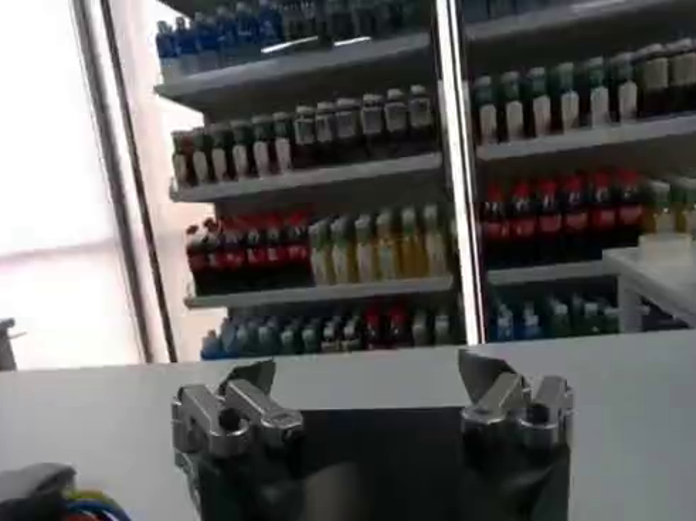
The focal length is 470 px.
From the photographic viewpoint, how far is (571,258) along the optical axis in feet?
4.26

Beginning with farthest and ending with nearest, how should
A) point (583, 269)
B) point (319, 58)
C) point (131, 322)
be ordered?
point (131, 322)
point (319, 58)
point (583, 269)

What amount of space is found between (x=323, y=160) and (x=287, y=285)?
0.41 metres

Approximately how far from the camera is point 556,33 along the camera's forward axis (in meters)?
1.34

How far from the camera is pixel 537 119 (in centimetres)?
131.2

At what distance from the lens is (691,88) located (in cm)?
123.5

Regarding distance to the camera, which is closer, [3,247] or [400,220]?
[400,220]

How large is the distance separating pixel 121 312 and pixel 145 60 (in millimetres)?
1231

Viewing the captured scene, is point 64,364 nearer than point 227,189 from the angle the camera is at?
No

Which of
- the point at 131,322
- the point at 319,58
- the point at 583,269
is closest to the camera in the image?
the point at 583,269

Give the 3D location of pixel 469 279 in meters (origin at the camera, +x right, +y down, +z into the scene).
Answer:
(0.329, 0.052, 1.260)

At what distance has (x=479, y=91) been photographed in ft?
4.28

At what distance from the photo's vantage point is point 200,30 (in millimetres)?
1511

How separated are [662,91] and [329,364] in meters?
1.21

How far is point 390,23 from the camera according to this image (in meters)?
1.39

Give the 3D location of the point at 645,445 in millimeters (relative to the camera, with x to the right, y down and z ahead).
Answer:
(249, 154, 381)

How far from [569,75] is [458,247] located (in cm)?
57.0

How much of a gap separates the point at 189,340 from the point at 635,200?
1.99m

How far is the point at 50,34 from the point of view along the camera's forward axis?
224.0 cm

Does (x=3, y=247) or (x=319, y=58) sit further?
(x=3, y=247)

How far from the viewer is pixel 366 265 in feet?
4.73

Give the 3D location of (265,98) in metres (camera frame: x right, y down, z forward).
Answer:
(-0.290, -0.573, 1.675)

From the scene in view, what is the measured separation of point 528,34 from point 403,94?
1.251 feet
